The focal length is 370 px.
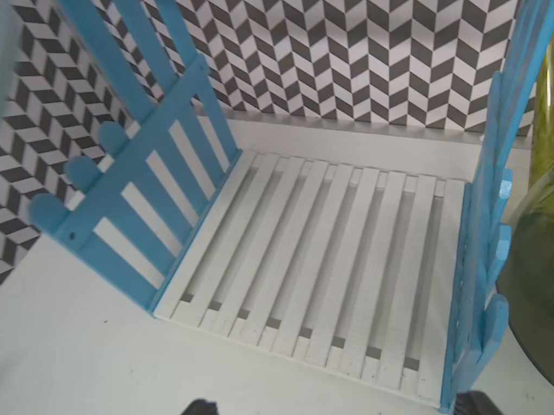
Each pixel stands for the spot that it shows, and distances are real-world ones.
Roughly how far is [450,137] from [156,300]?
383 mm

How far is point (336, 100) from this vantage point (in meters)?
0.481

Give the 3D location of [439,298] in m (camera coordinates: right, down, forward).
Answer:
(0.154, 0.079, 0.336)

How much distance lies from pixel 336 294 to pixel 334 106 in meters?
0.249

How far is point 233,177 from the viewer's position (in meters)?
0.473

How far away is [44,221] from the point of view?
10.24 inches

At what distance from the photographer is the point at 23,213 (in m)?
0.542

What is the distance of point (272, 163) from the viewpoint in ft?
1.565

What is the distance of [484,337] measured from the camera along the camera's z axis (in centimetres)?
18.2

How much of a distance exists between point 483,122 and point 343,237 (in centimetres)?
22.0

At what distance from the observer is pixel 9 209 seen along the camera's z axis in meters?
0.527

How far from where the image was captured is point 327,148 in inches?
18.67

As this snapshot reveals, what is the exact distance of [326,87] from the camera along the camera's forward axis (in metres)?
0.470

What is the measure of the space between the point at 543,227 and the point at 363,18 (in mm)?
264

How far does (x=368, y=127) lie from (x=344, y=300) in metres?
0.234

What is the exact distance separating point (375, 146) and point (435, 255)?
0.508 feet

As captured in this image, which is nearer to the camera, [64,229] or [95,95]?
[64,229]

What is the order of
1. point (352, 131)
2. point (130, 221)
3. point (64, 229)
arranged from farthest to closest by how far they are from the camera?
point (352, 131), point (130, 221), point (64, 229)

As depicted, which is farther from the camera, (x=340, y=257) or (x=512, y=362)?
(x=340, y=257)

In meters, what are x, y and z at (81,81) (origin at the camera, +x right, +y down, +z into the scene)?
(-0.301, -0.183, 0.584)

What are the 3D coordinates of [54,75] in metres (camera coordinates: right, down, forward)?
(-0.322, -0.180, 0.549)

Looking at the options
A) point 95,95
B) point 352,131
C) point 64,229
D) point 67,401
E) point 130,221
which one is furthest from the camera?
point 95,95

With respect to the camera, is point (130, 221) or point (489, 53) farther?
point (489, 53)
